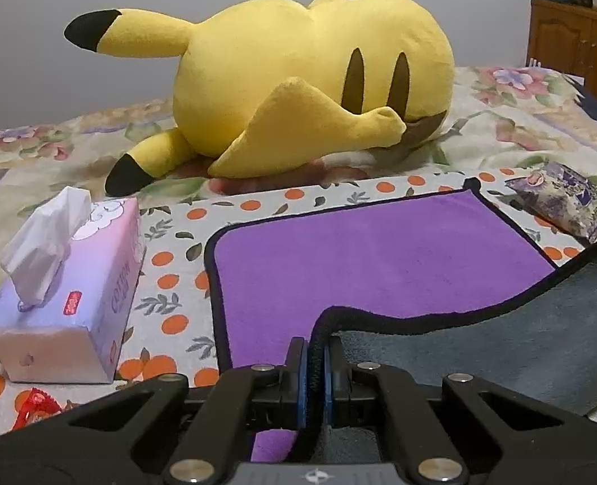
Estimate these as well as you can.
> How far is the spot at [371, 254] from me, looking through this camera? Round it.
~14 inches
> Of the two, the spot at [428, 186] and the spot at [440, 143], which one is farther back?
the spot at [440, 143]
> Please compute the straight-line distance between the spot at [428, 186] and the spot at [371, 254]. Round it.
~6 inches
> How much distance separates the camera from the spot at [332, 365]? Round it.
~5 inches
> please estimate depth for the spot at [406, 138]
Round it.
~20 inches
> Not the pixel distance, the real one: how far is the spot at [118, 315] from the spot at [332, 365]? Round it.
~8 inches
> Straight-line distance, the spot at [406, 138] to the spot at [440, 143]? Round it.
~4 inches
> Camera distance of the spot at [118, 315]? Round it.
~11 inches
